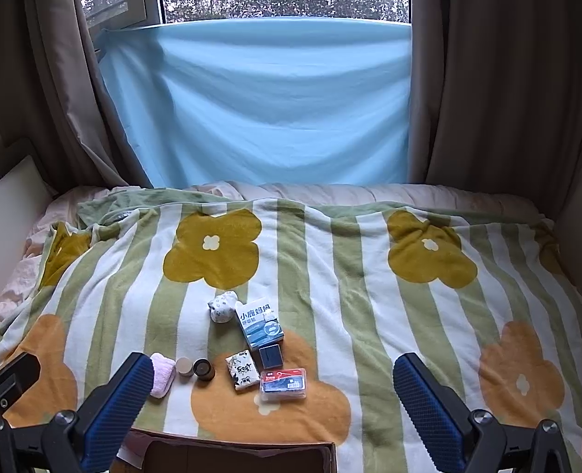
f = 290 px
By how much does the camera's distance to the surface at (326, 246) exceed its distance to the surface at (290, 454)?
29.0cm farther.

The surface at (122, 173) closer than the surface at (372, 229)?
No

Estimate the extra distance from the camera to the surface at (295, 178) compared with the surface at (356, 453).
63.1cm farther.

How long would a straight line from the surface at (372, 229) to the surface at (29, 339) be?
Estimated: 84.1cm.

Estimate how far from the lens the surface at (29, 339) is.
40.6cm.

